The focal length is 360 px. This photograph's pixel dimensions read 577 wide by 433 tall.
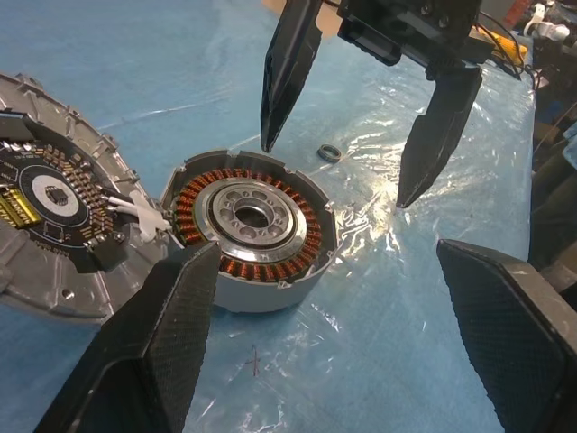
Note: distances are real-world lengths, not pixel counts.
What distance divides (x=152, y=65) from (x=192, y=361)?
32.7 centimetres

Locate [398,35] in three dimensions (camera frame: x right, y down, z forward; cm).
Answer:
(5.2, -8.7, 16.7)

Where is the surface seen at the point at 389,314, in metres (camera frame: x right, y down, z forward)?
(0.058, 0.056, 0.208)

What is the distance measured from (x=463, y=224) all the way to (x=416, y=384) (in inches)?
6.59

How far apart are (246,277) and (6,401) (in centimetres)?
9.8

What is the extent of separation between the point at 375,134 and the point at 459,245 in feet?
0.972

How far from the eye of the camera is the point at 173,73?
333 millimetres

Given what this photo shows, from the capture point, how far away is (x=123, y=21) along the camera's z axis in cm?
38.3

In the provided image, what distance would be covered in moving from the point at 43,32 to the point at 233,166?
10.33 inches

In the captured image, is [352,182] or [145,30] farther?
[145,30]

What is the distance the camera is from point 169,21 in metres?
0.422

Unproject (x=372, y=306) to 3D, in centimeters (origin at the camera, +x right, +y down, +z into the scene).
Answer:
(4.9, 5.1, 20.9)

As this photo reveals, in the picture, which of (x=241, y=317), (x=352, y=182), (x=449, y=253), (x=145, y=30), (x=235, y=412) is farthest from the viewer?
(x=145, y=30)

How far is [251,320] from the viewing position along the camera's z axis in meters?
0.178

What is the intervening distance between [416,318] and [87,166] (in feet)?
0.622

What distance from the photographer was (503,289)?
7.1cm

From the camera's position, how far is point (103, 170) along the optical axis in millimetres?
143

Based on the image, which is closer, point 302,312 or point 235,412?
point 235,412

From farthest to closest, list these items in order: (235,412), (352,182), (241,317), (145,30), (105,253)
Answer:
(145,30), (352,182), (241,317), (235,412), (105,253)

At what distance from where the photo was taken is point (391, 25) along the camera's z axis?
0.163 meters

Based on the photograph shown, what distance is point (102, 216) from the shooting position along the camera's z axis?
0.129 metres

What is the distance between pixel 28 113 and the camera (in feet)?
0.409

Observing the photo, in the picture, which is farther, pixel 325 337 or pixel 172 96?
pixel 172 96
